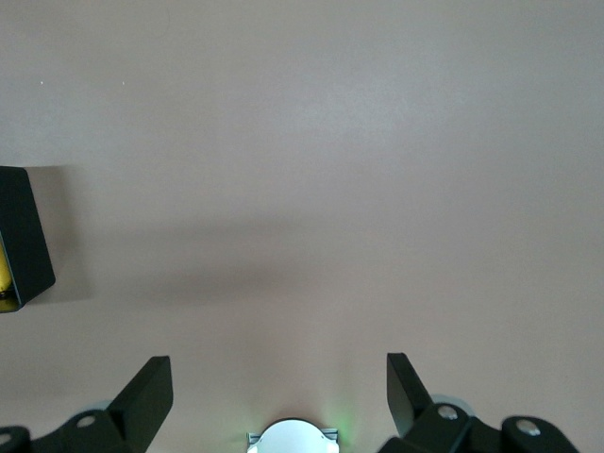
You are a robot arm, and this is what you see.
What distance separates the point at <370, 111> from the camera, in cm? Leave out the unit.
63.9

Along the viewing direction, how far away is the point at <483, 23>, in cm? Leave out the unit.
61.1

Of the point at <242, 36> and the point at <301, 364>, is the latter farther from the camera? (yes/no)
yes

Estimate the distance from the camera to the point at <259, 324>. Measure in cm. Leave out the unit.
71.4

